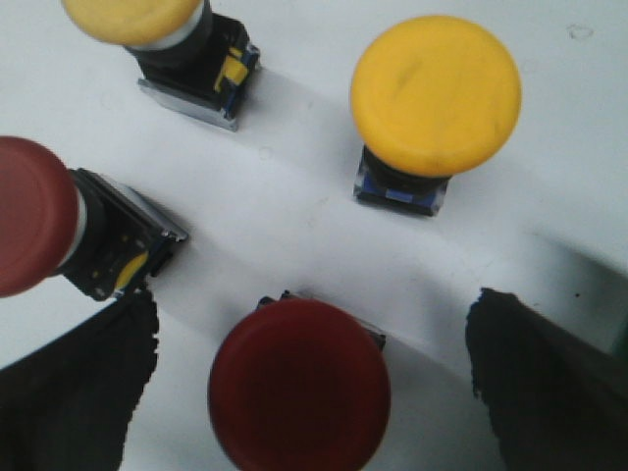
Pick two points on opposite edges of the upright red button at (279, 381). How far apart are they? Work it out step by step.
True span ~ 3.8 cm
Opposite edges: (209, 381), (389, 381)
Apparent span = 389 - 209 = 180 px
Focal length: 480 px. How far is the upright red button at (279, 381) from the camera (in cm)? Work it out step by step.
Depth = focal length * true span / apparent span = 480 * 3.8 / 180 = 10.1 cm
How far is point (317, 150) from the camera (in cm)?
18.5
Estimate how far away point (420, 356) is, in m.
0.170
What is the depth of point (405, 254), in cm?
17.6
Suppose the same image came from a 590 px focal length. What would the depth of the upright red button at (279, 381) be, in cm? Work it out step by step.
Depth = focal length * true span / apparent span = 590 * 3.8 / 180 = 12.5 cm
